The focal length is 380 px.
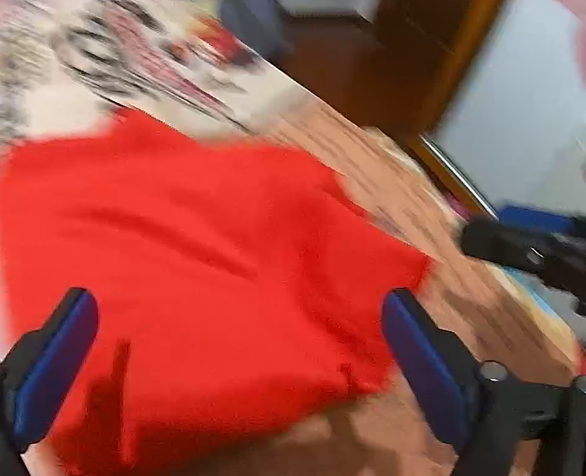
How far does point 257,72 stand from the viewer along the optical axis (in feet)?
1.723

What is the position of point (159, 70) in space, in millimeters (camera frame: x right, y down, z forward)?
(-183, -233, 464)

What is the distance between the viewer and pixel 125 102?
0.349 meters

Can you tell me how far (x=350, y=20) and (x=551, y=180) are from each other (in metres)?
1.686

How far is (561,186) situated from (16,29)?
1.185 m

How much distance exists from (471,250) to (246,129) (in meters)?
0.325

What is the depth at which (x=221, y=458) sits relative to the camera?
18.7 cm

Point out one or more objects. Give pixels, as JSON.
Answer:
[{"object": "red garment", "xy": [190, 259]}]

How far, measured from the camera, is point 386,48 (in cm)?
190.8

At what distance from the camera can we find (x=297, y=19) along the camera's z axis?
1.780 meters

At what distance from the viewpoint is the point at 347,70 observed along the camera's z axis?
5.406 feet

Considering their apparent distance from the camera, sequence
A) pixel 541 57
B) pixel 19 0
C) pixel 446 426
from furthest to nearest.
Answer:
pixel 541 57
pixel 19 0
pixel 446 426

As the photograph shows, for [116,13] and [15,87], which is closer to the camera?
[15,87]

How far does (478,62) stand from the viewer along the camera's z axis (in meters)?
0.983

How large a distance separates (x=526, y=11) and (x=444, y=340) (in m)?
1.132

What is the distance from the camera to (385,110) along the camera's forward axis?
153.4 centimetres

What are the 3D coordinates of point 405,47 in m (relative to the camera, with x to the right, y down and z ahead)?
(0.648, -1.008, 1.809)

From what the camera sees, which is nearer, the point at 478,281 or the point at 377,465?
the point at 377,465
